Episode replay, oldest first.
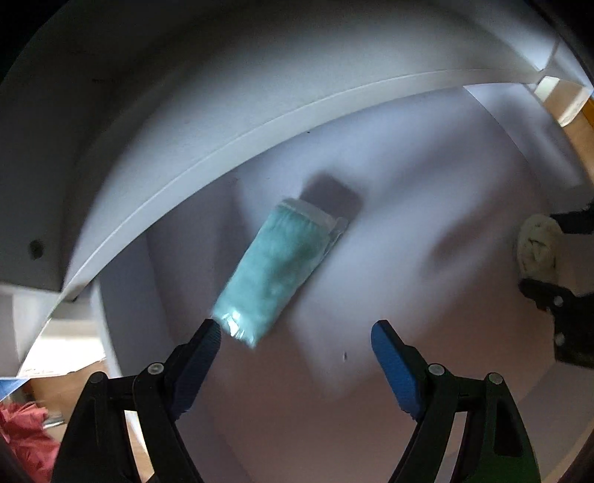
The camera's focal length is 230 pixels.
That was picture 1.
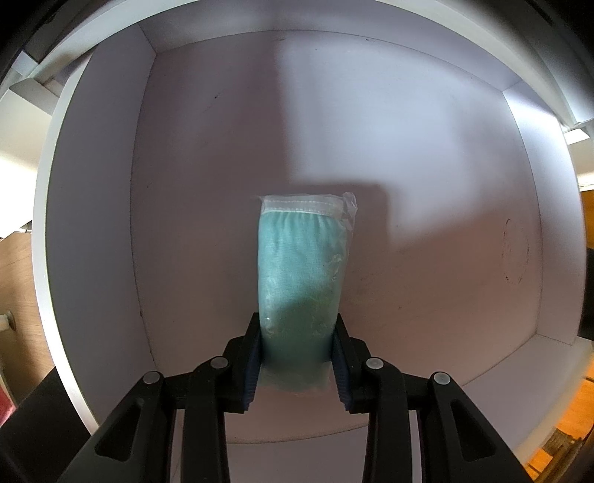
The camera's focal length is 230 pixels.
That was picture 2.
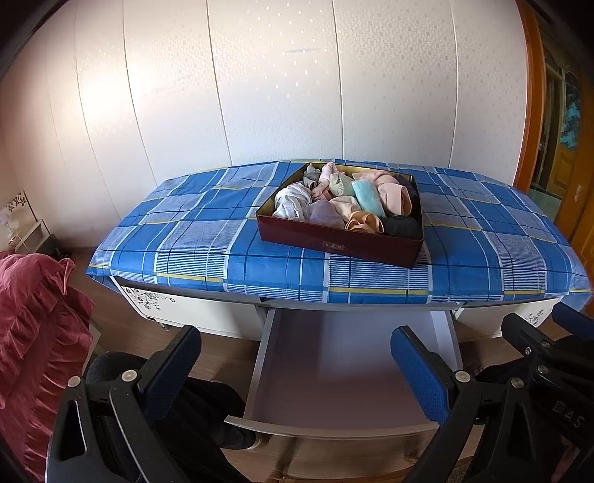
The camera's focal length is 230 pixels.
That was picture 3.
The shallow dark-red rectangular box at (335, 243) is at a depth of 35 cm.
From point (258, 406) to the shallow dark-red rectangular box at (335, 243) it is 35 cm.
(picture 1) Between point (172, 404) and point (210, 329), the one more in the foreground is point (172, 404).
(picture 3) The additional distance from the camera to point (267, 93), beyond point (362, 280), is 24 cm.
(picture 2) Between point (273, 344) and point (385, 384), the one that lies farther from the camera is point (273, 344).
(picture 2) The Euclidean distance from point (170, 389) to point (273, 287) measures 6 cm.
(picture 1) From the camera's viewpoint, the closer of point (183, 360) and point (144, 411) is point (144, 411).
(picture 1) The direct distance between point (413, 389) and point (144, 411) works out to 9 cm.
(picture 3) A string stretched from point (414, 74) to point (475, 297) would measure 65 cm.
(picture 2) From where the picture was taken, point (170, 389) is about 6 cm away.
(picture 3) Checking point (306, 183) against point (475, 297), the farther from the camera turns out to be point (306, 183).
